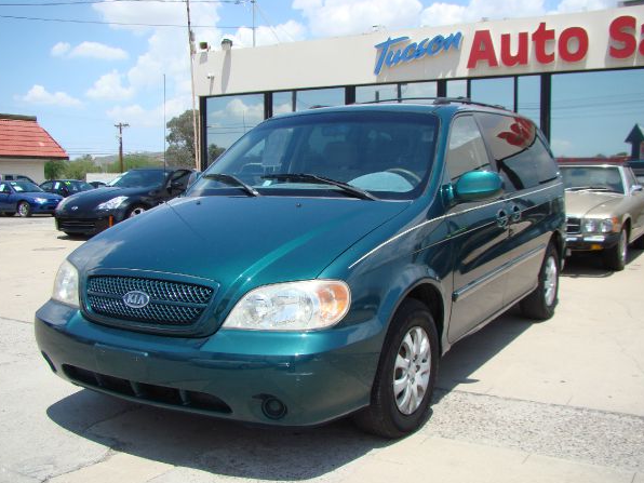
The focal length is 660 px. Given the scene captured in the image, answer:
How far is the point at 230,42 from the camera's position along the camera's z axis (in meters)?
20.4

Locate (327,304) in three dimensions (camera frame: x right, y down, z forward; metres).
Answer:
(0.03, 0.29, 3.01)

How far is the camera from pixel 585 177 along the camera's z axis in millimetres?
9945

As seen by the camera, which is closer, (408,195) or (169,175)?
(408,195)

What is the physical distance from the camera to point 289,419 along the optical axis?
2968 mm

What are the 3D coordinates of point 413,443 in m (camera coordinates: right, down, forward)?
(0.49, 1.07, 3.50)

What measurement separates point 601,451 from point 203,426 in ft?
7.04

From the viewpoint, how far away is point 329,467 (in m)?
3.23

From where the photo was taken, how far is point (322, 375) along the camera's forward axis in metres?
2.92

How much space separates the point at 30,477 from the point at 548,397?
3053mm

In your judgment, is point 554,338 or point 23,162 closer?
point 554,338

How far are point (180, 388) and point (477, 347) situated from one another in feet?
9.92

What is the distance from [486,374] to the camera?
15.4 feet

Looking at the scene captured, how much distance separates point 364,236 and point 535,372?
213 centimetres

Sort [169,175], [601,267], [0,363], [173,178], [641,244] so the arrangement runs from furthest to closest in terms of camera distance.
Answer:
[169,175]
[641,244]
[601,267]
[173,178]
[0,363]

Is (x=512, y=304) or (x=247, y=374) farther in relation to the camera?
(x=512, y=304)

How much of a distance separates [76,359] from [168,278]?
71 centimetres

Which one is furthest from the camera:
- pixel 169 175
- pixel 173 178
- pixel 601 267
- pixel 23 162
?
pixel 23 162

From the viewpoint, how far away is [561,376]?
4.62m

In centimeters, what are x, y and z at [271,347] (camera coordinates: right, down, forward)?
(-22, 47, 290)

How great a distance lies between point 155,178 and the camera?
1418 cm

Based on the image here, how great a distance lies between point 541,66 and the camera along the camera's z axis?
1544cm

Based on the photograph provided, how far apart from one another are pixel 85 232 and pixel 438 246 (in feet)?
34.9
